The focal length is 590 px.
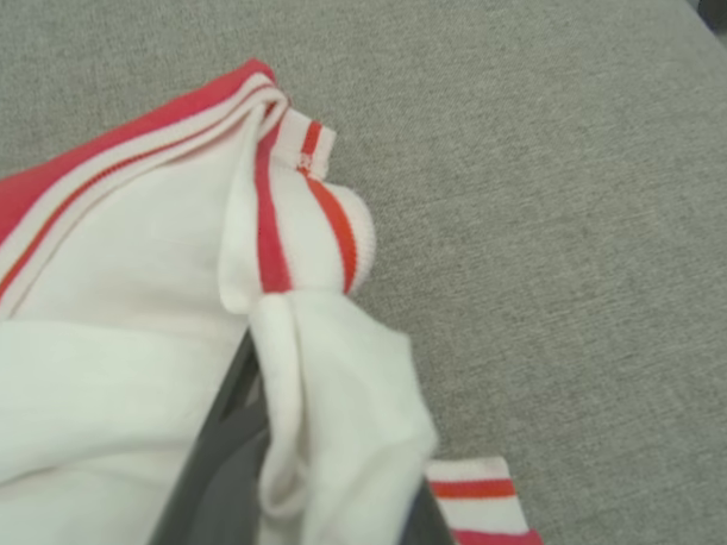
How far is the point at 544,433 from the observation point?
161 mm

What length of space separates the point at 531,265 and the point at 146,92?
13.4cm

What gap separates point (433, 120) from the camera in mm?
199

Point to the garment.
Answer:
(52,394)

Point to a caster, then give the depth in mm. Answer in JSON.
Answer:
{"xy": [725, 8], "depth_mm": 761}

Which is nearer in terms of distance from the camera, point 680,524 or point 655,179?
point 680,524

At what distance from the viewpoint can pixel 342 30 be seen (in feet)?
0.696

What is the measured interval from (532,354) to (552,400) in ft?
0.044

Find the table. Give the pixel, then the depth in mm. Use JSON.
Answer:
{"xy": [586, 214], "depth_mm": 192}

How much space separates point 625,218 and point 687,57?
0.085 metres

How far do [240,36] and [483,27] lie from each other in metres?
0.088

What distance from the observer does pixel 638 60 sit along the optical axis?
228 mm

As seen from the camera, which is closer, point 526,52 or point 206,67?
point 206,67

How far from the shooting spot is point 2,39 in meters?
0.192

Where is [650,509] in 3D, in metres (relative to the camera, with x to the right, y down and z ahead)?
(0.072, 0.060, 0.158)

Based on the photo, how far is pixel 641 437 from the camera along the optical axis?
16.5 cm

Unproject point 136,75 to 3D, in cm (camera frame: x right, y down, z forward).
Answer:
(-7.7, -6.7, 19.2)

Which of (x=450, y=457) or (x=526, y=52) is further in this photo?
(x=526, y=52)

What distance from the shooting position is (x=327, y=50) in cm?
20.7

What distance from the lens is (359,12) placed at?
21.7cm
